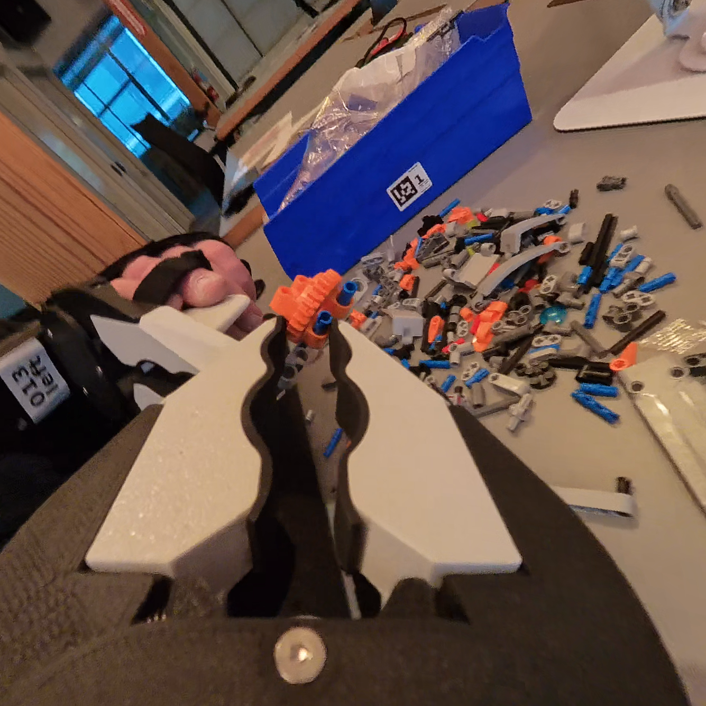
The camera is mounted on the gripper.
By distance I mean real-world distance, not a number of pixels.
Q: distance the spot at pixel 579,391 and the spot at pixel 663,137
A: As the crow flies, the spot at pixel 579,391 to the spot at pixel 663,137 is 21.4 cm.
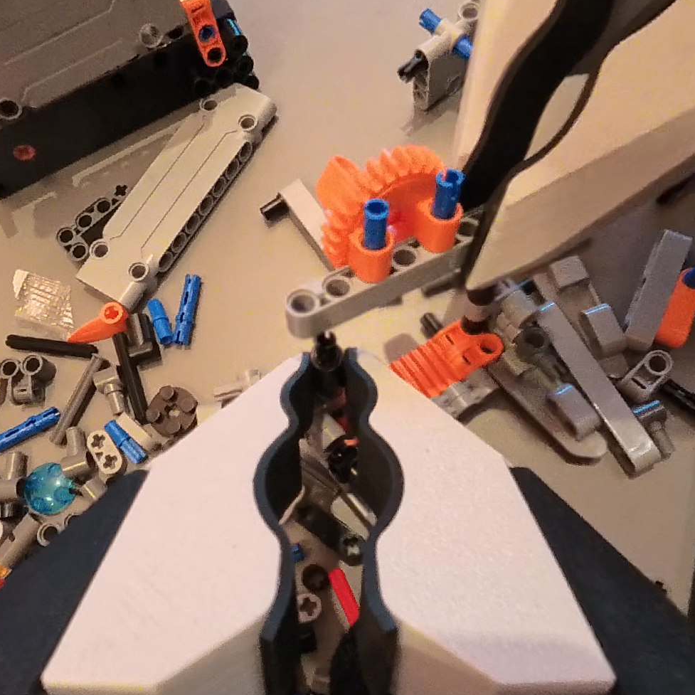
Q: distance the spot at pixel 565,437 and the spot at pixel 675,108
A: As the crow flies, the spot at pixel 565,437 to the spot at pixel 675,108 is 9.2 cm.
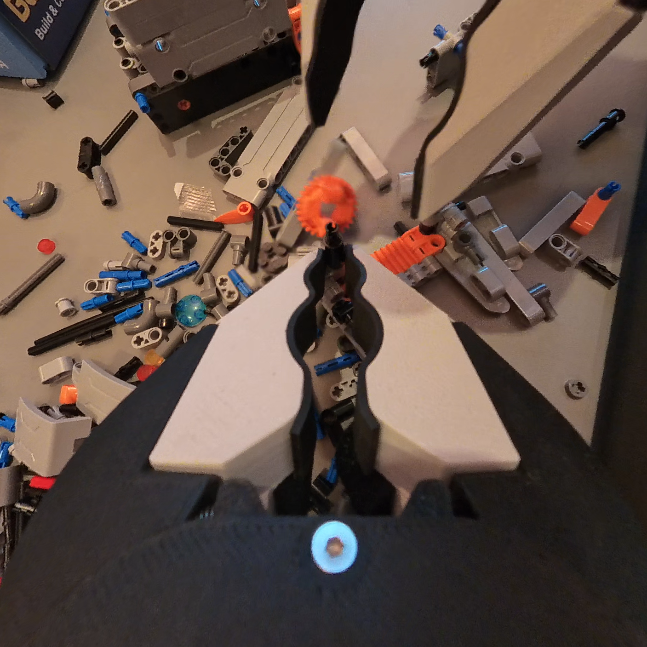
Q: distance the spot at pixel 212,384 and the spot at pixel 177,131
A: As the crow flies, the spot at pixel 212,384 to the spot at pixel 177,131 is 19.2 cm.
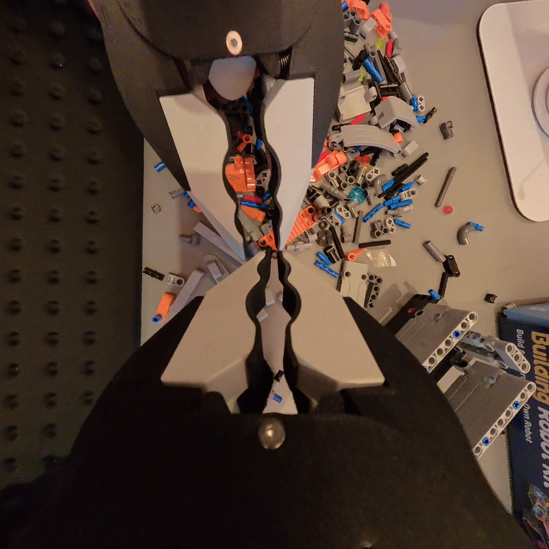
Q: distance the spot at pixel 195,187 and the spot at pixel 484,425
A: As the crow flies, the spot at pixel 195,187 to the spot at pixel 484,425 is 23.9 cm.
